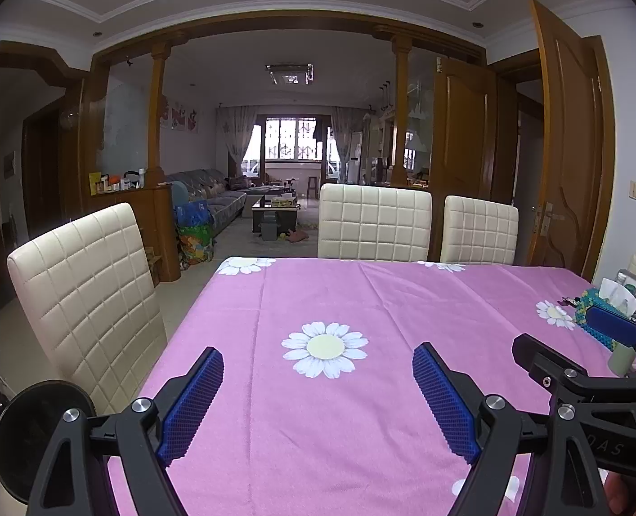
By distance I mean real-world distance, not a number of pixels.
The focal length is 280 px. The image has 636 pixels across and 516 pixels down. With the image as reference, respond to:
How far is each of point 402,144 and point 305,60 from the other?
233.4cm

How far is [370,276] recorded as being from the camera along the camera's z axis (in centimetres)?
68.3

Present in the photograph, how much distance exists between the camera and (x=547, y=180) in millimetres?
807

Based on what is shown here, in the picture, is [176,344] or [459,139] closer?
[176,344]

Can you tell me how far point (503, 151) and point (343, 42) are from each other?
7.251 feet

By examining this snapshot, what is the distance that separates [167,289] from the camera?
212.6 cm

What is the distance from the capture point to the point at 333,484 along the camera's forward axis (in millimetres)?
202

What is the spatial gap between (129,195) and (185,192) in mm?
720

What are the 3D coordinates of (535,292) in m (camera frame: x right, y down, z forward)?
(0.631, 0.091, 0.617)

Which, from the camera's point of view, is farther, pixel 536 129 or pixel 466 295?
pixel 536 129

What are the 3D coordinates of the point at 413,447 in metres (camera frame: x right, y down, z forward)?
(0.107, 0.209, 0.242)

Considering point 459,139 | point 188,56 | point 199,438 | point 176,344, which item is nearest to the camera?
point 199,438

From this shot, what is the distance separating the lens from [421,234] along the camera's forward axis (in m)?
0.922

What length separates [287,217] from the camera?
3.458m

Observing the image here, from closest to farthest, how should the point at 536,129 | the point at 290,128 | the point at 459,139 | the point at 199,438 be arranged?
1. the point at 199,438
2. the point at 459,139
3. the point at 536,129
4. the point at 290,128

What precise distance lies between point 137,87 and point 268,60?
1.810 m

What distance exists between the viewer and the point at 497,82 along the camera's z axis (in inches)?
64.30

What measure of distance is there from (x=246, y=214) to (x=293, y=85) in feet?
8.102

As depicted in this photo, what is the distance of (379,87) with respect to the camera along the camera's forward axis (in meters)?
3.999

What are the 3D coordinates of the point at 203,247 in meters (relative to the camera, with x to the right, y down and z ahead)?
(-1.166, -0.118, 2.665)

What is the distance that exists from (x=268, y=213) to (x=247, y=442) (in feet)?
10.786

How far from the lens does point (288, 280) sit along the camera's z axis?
2.098 ft

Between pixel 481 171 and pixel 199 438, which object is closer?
pixel 199 438
